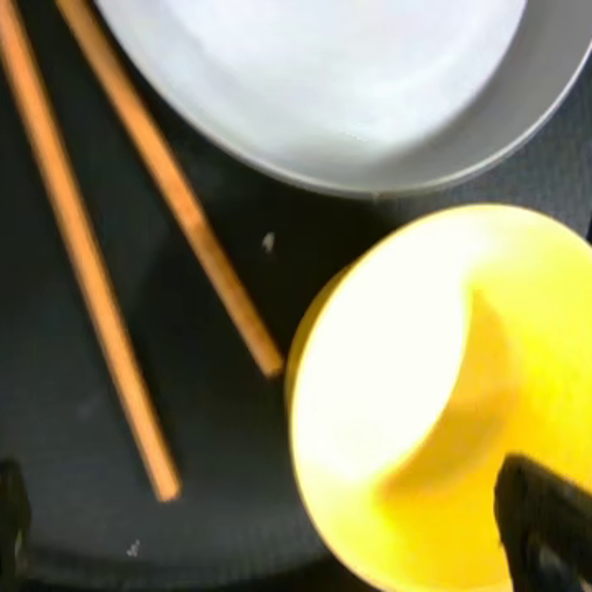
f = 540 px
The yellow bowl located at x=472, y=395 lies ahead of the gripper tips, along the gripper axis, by 3.9 in.
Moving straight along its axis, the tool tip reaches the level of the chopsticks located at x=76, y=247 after 3.5 in.
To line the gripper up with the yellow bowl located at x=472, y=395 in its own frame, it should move 3.2 in to the right and 2.1 in down.
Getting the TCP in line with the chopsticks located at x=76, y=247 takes 2.3 in to the left and 0.5 in up.
